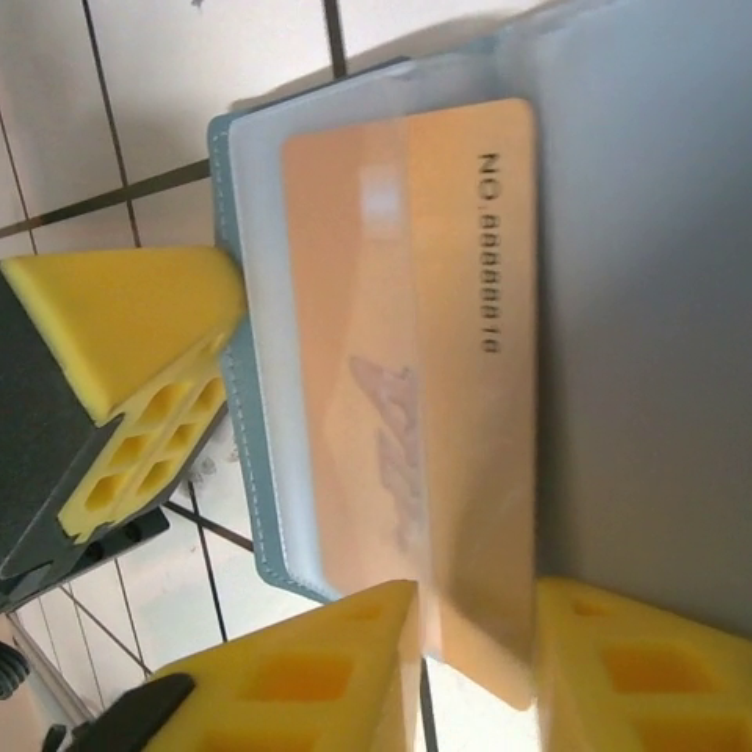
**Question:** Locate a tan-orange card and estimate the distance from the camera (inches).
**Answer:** (415, 359), 3.7 inches

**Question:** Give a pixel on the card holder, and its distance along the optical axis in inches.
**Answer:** (715, 314), 2.8 inches

